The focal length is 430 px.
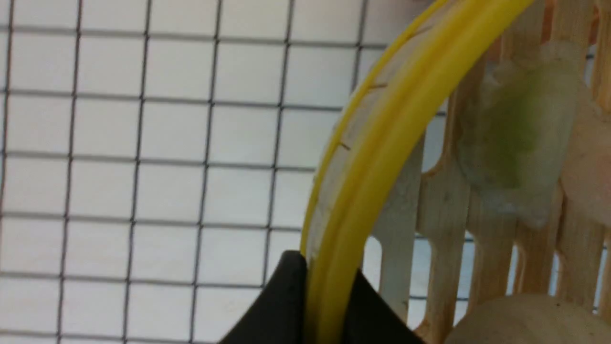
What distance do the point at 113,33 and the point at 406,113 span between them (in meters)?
0.265

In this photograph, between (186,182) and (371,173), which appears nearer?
(371,173)

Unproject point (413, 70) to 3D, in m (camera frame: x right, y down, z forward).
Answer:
(0.017, -0.017, 0.069)

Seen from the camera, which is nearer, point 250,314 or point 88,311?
point 250,314

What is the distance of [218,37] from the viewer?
10.99 inches

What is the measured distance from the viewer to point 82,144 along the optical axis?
0.925 feet

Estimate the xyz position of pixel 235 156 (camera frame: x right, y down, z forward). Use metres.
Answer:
(-0.047, -0.014, 0.282)

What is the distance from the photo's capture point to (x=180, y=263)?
28.4 centimetres

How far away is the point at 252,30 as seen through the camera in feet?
0.908

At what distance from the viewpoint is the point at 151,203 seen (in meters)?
0.283

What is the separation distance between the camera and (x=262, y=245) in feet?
0.925

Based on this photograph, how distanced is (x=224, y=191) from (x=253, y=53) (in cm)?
9.1

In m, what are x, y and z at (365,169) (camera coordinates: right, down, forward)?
(0.010, -0.001, 0.071)

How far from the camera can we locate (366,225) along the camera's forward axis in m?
0.075

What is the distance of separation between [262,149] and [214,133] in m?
0.033

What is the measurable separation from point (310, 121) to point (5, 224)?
212 millimetres

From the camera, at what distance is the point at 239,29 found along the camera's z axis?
27.7cm

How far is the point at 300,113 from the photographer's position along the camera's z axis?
0.278 metres

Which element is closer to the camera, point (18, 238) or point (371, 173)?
point (371, 173)

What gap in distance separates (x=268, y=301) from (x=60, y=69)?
10.34 inches

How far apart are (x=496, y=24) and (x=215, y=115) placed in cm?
23.3
